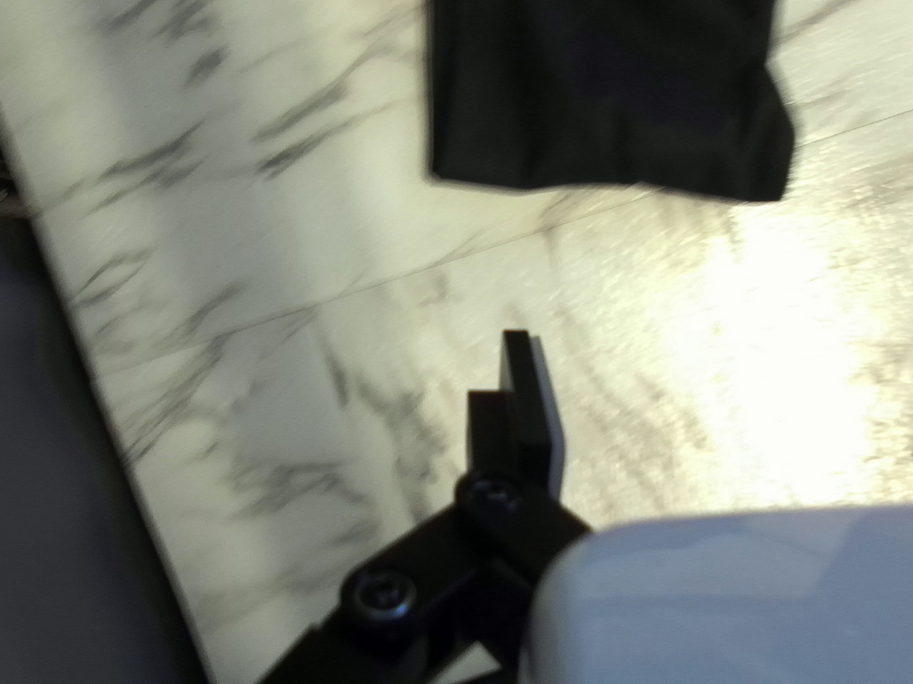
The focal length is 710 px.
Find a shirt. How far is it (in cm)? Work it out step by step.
Pixel: (608, 97)
Endpoints: (429, 101), (781, 101)
Size in the image = 781 - 429 = 352 px
Actual size ~ 22.7 cm
Distance from the camera = focal length * actual size / size in the image = 710 * 22.7 / 352 = 45.8 cm
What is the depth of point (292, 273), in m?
0.491
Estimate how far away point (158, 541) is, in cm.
51.0
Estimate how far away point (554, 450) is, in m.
0.116
